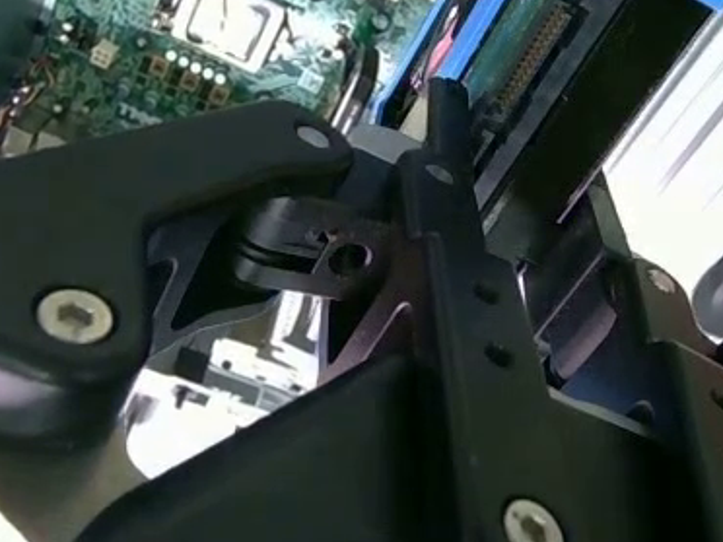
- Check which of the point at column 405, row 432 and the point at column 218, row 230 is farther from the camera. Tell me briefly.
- The more distant is the point at column 218, row 230.
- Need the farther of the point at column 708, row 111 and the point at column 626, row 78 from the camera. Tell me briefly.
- The point at column 708, row 111 is the farther one.
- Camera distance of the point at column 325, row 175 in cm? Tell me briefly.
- That's 10.7 cm.
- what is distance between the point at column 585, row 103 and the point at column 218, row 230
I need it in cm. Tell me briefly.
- It's about 6.5 cm.
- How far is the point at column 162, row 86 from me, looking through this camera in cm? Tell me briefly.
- Its depth is about 46.1 cm.
